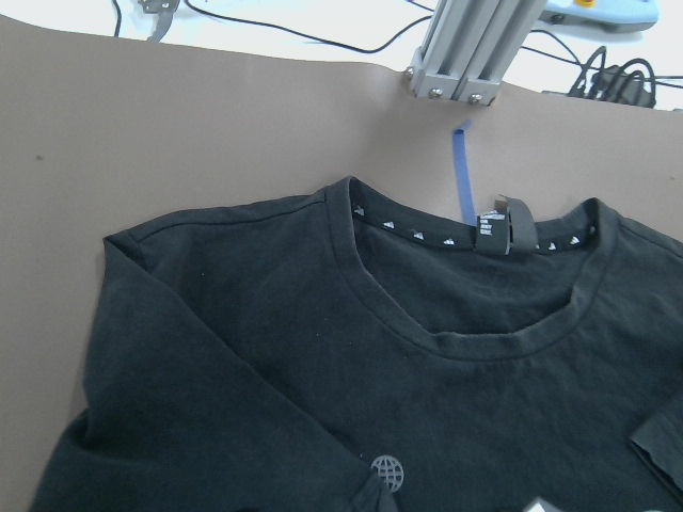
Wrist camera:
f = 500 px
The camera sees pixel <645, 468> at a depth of 28 cm.
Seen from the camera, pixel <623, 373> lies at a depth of 30 cm.
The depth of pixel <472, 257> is 33 cm.
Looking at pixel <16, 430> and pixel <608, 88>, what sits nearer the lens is pixel <16, 430>.
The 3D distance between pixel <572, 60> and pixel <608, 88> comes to 12 cm.
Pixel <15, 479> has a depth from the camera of 22 cm.
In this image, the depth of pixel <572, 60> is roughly 63 cm.
